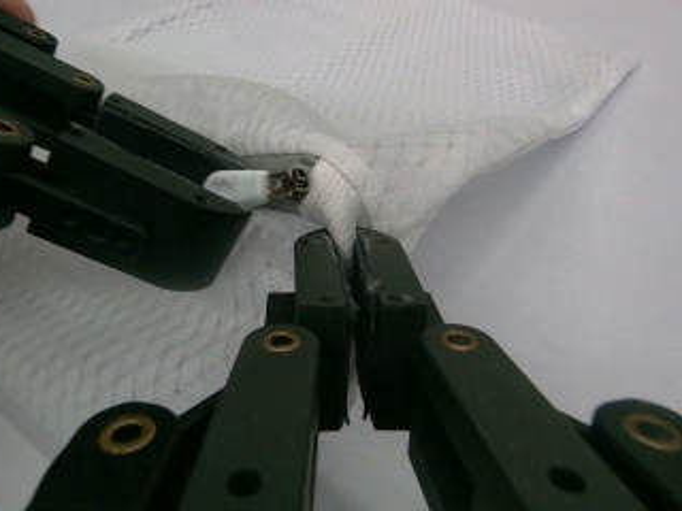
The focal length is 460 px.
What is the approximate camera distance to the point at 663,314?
16.8 cm

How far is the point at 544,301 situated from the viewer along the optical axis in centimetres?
17.2

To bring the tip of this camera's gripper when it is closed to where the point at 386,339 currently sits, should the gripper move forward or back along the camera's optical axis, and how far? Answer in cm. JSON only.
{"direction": "back", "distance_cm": 3.4}

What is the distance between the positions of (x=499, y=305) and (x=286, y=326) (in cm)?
11.6

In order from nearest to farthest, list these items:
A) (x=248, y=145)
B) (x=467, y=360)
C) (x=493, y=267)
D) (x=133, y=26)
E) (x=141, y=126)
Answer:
(x=467, y=360)
(x=141, y=126)
(x=248, y=145)
(x=493, y=267)
(x=133, y=26)

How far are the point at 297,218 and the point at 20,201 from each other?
0.197ft

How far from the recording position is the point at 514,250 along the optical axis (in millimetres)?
187

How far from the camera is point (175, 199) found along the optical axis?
8.2cm

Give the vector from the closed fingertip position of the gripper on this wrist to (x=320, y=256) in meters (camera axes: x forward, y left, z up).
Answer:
(-0.016, 0.007, 0.008)

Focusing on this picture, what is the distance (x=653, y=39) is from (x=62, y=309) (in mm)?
365

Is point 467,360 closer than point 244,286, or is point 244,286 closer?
point 467,360

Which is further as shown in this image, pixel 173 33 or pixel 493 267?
pixel 173 33

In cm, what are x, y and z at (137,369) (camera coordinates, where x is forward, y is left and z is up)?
(14.8, 6.7, -3.8)

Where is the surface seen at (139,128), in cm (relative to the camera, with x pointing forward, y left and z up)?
(9.8, 4.4, 2.8)

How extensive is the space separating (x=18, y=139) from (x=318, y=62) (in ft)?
0.744

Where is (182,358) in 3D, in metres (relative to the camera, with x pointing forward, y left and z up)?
(0.149, 0.052, -0.034)

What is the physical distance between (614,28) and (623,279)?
218 mm

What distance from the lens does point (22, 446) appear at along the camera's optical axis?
0.447ft

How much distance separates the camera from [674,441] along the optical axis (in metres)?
0.058

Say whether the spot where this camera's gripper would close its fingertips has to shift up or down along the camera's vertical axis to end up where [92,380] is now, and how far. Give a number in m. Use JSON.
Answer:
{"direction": "down", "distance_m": 0.032}

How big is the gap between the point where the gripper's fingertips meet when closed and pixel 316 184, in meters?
0.027

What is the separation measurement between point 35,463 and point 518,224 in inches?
7.58

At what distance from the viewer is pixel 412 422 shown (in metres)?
0.081

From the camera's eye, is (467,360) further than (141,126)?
No

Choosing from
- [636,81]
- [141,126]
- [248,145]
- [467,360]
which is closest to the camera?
[467,360]

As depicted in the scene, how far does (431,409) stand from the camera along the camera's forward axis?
0.073 meters

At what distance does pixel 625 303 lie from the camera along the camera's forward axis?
0.171m
